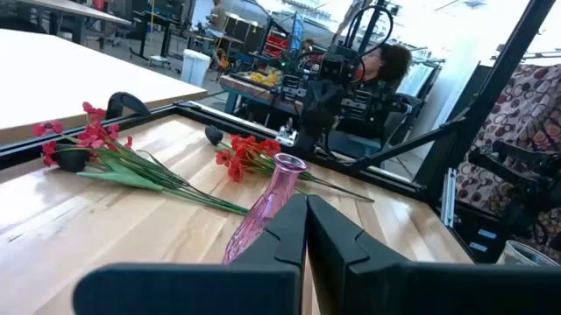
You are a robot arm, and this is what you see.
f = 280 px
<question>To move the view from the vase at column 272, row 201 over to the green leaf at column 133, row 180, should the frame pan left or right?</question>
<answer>left</answer>
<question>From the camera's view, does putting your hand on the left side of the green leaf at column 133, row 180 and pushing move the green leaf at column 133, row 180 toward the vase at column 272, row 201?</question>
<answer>yes</answer>
